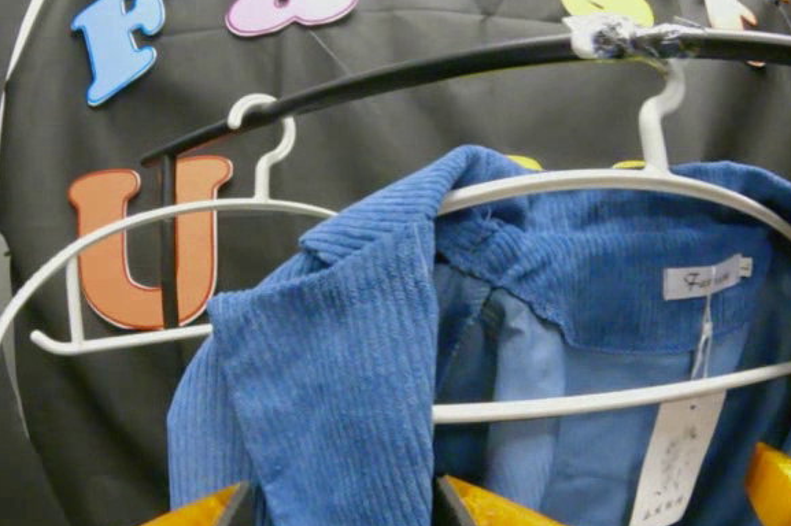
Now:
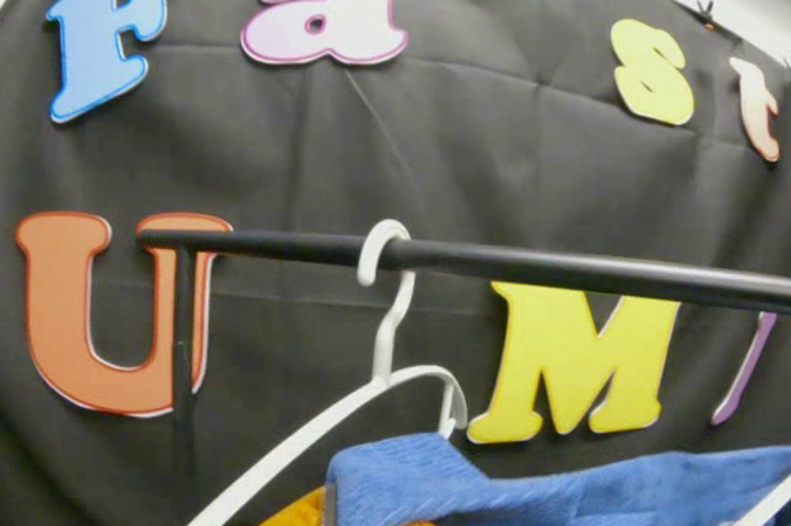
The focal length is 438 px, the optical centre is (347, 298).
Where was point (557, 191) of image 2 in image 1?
[512, 102]
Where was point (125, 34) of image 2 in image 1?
[135, 32]
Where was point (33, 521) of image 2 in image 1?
[83, 445]
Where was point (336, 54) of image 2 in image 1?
[301, 19]
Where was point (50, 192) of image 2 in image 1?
[92, 159]
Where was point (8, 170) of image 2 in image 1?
[58, 147]
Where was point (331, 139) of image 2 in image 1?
[303, 85]
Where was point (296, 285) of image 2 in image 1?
hidden
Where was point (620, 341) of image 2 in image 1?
hidden
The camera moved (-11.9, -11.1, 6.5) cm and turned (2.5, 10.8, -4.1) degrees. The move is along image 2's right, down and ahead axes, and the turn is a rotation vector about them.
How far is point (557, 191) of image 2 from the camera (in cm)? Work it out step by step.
In image 1: (512, 102)
Lens distortion: too large to triangulate
Estimated depth ≈ 48.5 cm
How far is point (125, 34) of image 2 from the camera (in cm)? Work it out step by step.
In image 1: (135, 32)
Lens distortion: too large to triangulate
Estimated depth ≈ 42.8 cm
